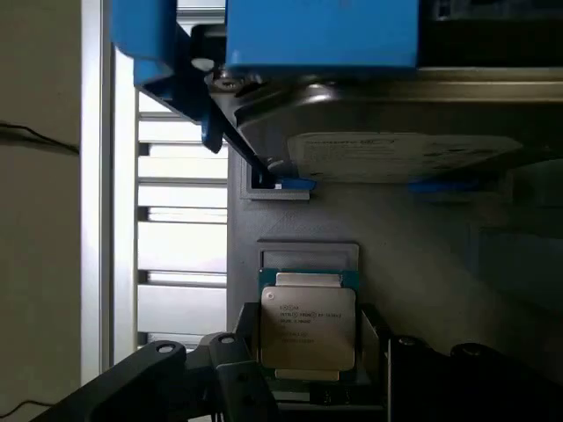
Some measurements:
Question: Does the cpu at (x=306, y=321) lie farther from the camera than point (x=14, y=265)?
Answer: No.

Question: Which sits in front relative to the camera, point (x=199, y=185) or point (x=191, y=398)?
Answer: Point (x=191, y=398) is nearer the lens.

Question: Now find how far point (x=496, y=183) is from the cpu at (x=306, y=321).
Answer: roughly 0.107 meters

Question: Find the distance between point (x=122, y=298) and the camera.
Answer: It's about 0.212 meters away.

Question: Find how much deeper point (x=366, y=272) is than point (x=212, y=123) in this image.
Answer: Looks like 0.124 meters.

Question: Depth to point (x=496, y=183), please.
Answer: The camera is 0.157 meters from point (x=496, y=183).

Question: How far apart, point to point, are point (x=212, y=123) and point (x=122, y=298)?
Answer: Around 0.177 meters.

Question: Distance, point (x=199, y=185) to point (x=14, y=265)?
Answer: About 0.291 meters, straight-line.

